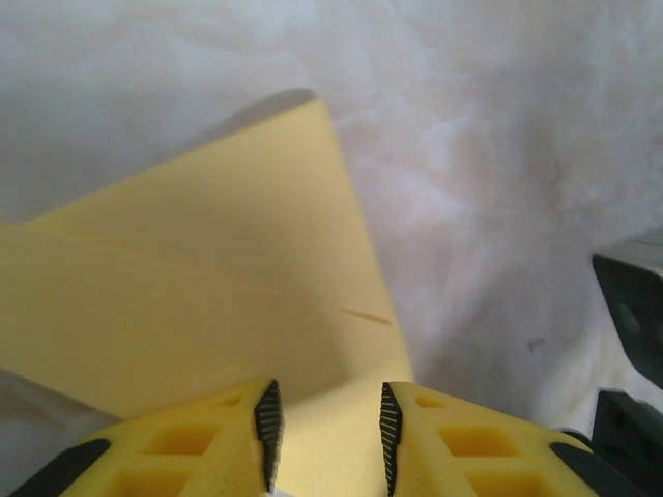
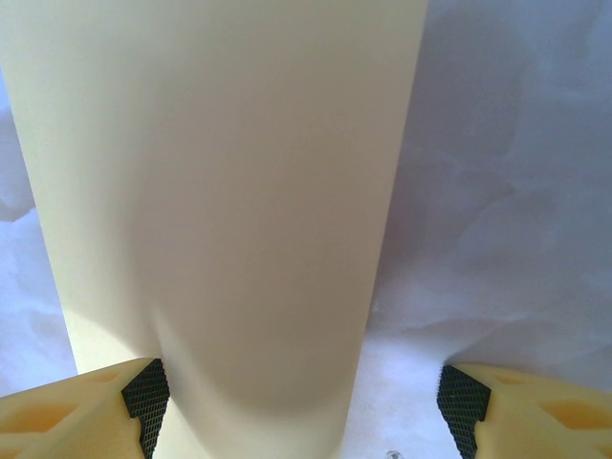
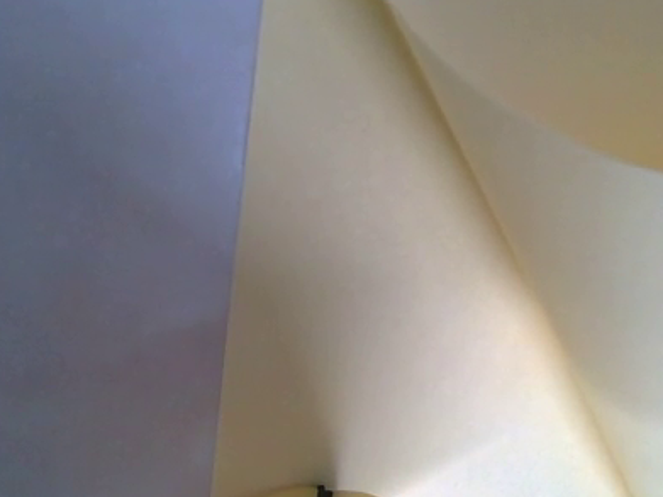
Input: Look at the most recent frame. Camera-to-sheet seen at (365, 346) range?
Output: roughly 8.2cm
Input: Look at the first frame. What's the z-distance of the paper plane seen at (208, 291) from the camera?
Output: roughly 8.2cm
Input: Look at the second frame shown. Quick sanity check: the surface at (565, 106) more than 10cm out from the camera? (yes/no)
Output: no
